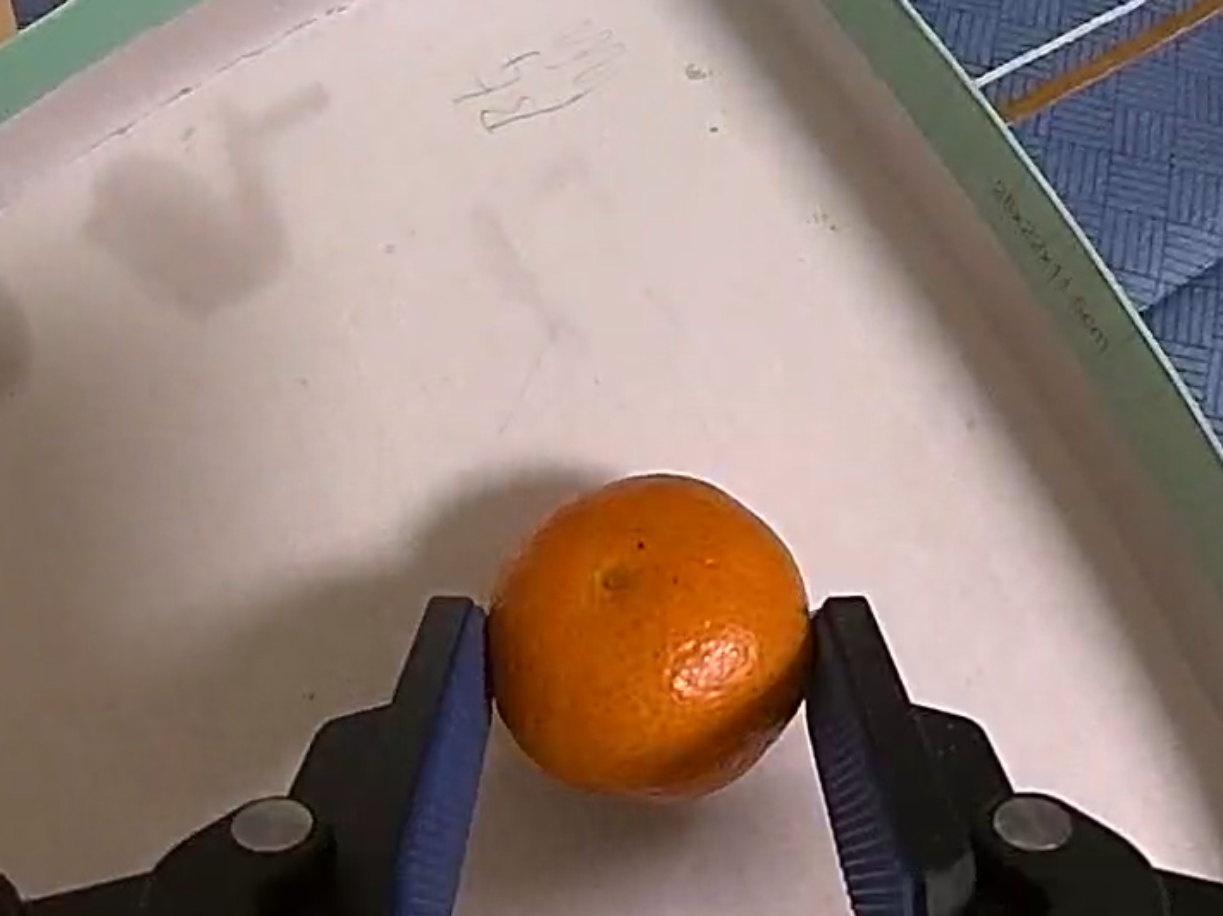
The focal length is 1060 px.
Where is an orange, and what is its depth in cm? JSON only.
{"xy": [646, 622], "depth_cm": 10.8}
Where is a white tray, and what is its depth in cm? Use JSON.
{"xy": [522, 157], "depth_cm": 16.8}
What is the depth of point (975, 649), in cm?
13.7
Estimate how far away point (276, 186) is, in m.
0.170
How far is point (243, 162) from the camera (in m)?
0.172
